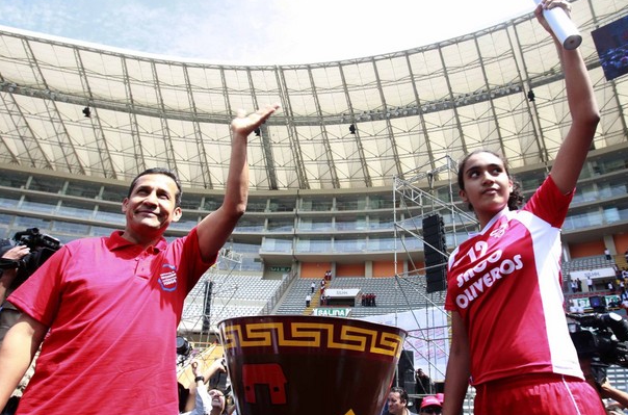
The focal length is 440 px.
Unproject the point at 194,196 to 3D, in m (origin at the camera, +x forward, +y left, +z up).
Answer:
(31.85, 8.60, 0.83)

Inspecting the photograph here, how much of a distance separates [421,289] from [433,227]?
42.6 feet

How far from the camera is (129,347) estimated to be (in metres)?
1.32

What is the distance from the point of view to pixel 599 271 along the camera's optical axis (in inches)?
815

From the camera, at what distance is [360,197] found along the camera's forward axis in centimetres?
3046

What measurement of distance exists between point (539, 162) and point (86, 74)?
2597cm

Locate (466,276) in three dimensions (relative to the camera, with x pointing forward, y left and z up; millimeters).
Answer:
(1444, -502, -226)

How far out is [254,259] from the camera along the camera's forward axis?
1207 inches

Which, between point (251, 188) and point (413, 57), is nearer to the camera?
point (413, 57)

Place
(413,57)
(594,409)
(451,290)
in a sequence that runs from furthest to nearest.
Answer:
(413,57)
(451,290)
(594,409)

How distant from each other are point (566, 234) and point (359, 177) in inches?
495

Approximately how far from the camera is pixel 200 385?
316 centimetres

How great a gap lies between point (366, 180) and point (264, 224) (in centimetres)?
781

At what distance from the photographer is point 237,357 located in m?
1.03

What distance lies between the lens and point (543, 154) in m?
24.4

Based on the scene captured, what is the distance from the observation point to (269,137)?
27300mm

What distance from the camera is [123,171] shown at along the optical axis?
101ft

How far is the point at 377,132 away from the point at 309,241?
8.93 meters

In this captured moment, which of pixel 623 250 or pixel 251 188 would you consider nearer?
pixel 623 250

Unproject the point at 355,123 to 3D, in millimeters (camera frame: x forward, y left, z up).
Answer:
(25216, -2358, 4826)

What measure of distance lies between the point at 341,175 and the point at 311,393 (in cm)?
2883

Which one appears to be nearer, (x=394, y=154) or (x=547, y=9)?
(x=547, y=9)

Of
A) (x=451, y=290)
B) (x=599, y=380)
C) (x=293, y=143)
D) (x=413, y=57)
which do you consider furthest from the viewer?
(x=293, y=143)
